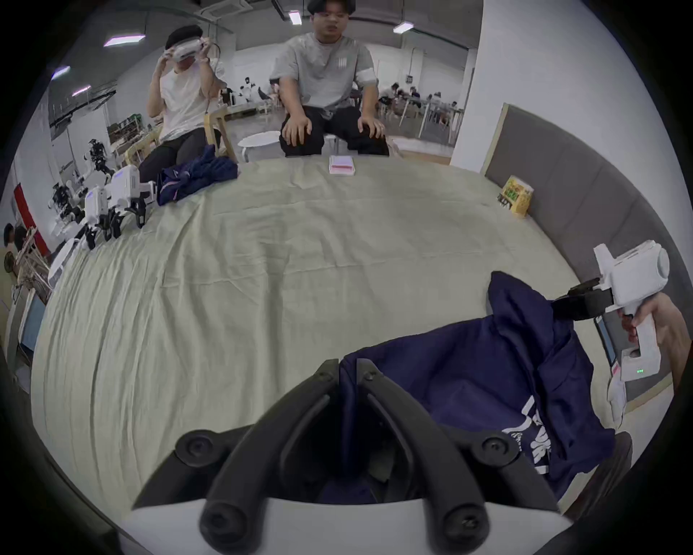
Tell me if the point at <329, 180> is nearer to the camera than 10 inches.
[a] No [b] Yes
[a] No
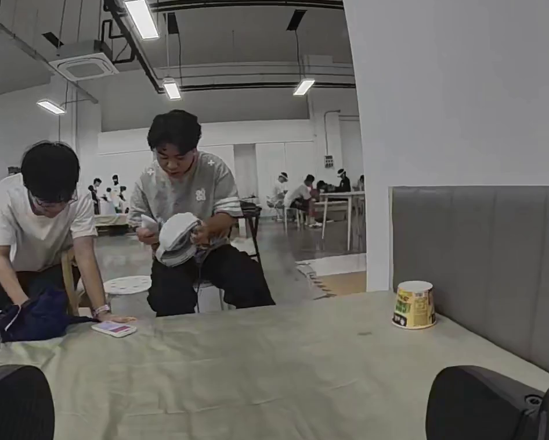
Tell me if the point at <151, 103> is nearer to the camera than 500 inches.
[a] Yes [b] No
[a] Yes
